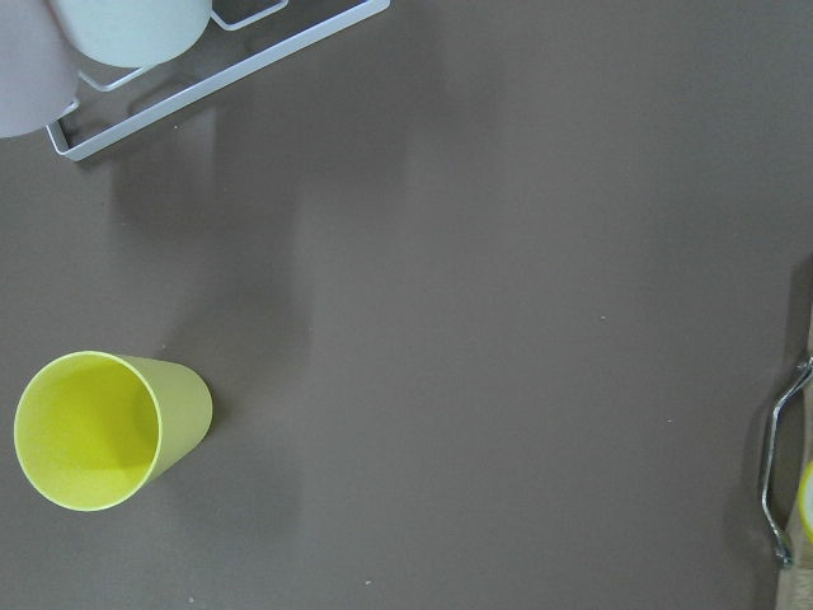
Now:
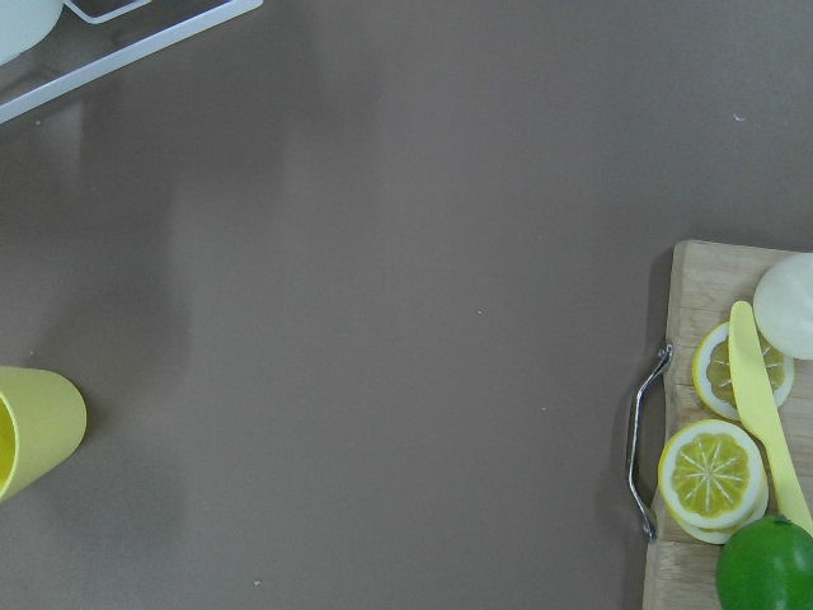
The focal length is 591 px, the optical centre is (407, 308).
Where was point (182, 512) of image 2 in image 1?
[299, 507]
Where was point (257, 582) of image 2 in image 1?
[370, 582]
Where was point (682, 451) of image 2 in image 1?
out of view
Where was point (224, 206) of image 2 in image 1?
[347, 208]
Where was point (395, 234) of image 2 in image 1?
[517, 237]
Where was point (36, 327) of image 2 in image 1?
[167, 321]
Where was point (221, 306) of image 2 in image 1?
[342, 306]
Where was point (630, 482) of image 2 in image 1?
[764, 503]
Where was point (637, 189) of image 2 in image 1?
[776, 193]
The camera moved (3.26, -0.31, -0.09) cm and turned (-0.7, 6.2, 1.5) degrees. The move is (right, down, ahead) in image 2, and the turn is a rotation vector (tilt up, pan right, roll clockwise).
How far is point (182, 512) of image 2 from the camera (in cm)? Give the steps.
In image 1: (299, 507)
Lens distortion: small
Without the rotation = (299, 507) rotated by (0.7, -6.2, -1.5) degrees = (237, 508)
Shift in x = 237 - 182 = 55 px
Pixels from centre = 237 - 407 = -170 px
Depth = (focal length * move right - pixels from centre * move ahead) / shift = (591 * 3.26 - (-170) * (-0.09)) / 55 = (1926.66 - 15.3) / 55 = 1911.36 / 55 = 34.8 cm
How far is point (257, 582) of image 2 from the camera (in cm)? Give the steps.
In image 1: (370, 582)
Lens distortion: small
Without the rotation = (370, 582) rotated by (0.7, -6.2, -1.5) degrees = (313, 578)
Shift in x = 313 - 257 = 56 px
Pixels from centre = 313 - 407 = -94 px
Depth = (focal length * move right - pixels from centre * move ahead) / shift = (591 * 3.26 - (-94) * (-0.09)) / 56 = (1926.66 - 8.46) / 56 = 1918.2 / 56 = 34.3 cm
